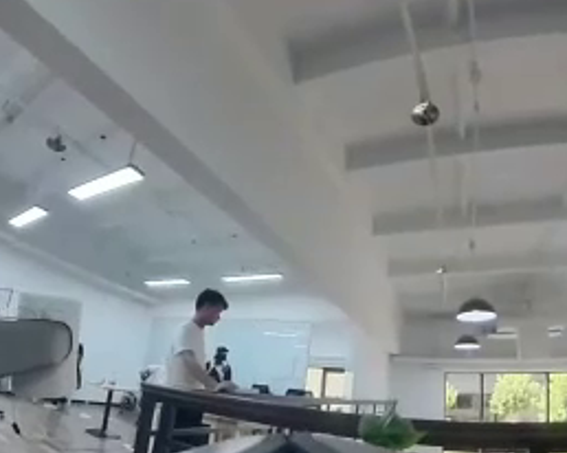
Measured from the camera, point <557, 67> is 228.8 centimetres away.
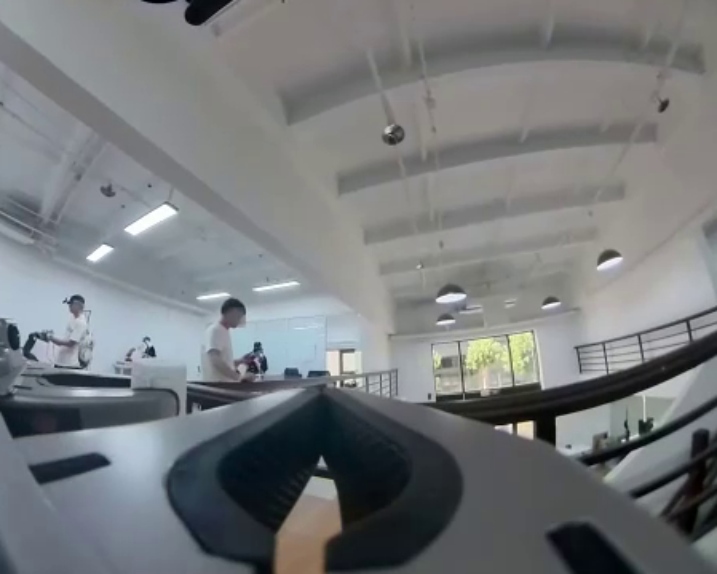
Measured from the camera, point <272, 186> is 192.2 centimetres away.
